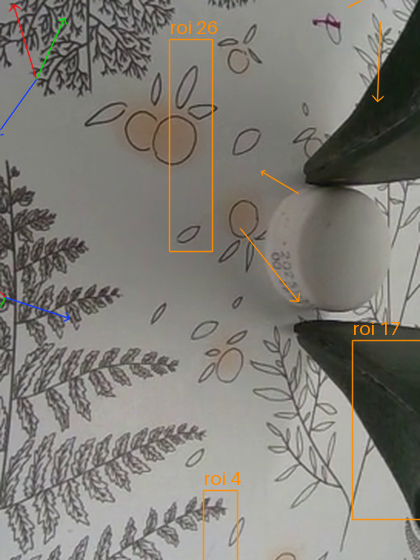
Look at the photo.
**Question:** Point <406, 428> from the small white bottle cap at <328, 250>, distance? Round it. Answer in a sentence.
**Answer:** It's about 6 cm.

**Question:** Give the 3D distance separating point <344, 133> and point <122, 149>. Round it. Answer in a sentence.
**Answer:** The distance is about 5 cm.

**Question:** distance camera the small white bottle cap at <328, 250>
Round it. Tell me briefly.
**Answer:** 14 cm or so.

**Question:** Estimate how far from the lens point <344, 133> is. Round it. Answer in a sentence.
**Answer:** The depth is 11 cm.

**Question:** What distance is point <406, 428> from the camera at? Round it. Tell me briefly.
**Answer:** 8 cm.

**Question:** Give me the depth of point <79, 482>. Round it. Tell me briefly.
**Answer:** Roughly 13 cm.

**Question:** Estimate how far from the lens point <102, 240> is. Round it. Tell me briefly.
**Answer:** Close to 12 cm.

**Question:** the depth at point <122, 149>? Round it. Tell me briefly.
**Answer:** Estimated at 12 cm.

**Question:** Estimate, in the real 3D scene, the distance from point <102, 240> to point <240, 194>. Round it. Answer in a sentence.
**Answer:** That's roughly 3 cm.

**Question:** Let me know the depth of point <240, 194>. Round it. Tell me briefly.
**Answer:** 14 cm.

